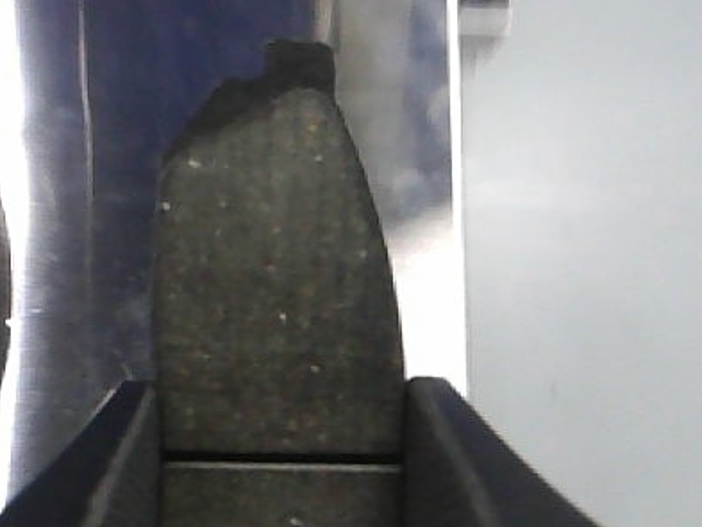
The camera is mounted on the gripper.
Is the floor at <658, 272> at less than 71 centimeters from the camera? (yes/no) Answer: No.
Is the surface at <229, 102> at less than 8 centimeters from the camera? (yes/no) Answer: No.
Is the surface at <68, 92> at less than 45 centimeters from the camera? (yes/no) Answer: Yes.
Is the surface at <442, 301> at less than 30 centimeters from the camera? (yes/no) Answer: Yes.
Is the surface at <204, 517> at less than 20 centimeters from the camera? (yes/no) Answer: Yes.
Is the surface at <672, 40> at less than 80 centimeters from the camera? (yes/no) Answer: No.
